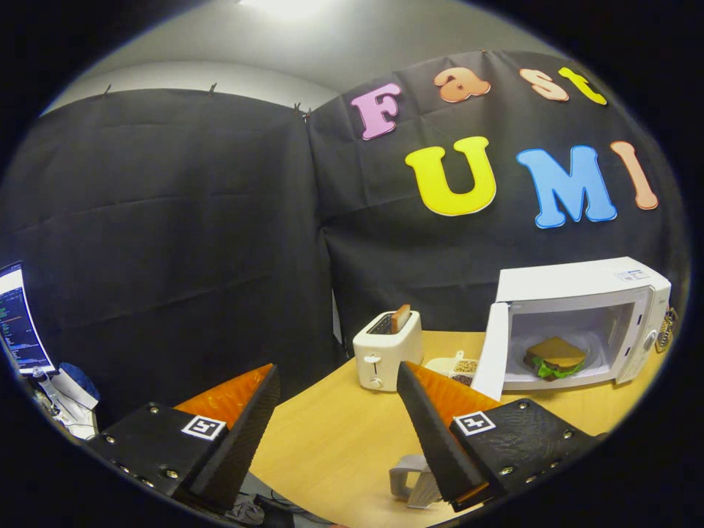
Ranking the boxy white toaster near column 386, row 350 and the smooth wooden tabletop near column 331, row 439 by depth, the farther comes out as the boxy white toaster.
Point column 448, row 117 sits 0.716 meters from the camera.
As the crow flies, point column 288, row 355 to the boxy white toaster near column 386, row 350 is 0.536 meters.
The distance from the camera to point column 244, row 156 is 0.803 meters.
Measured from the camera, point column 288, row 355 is 0.847 meters away.
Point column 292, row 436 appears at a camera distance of 0.344 meters.
